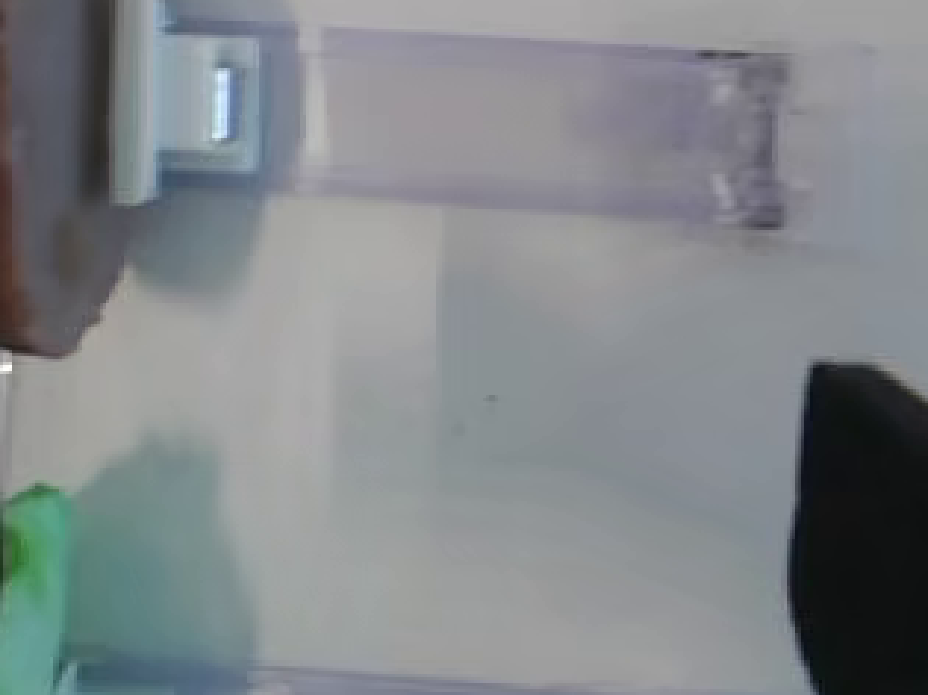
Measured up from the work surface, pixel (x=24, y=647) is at 5.1 centimeters.
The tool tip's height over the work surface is 15.8 centimeters.
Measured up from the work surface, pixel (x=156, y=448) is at 0.0 centimeters.
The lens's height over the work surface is 28.1 centimeters.
